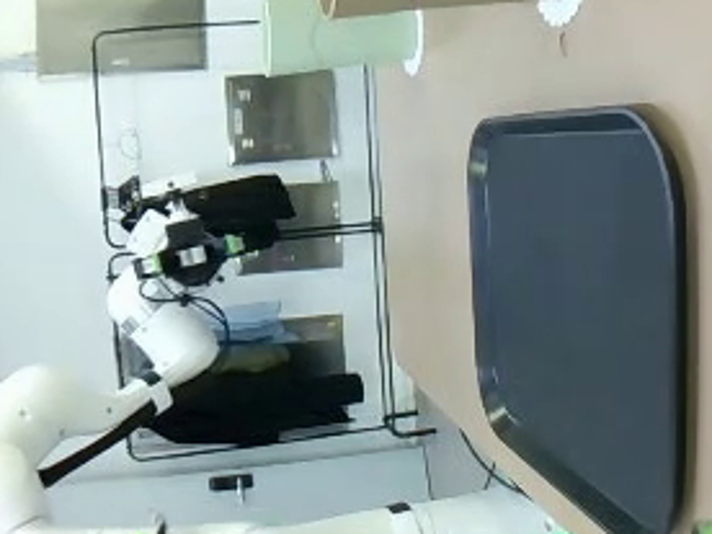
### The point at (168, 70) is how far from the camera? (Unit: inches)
165.3 in

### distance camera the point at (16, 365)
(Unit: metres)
4.163 m

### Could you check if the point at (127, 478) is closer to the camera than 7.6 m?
yes

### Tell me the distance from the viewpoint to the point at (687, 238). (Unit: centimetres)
46.5 cm

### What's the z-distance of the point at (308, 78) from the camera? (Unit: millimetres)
4311 mm

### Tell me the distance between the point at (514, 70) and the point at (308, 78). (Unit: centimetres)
370.7 cm

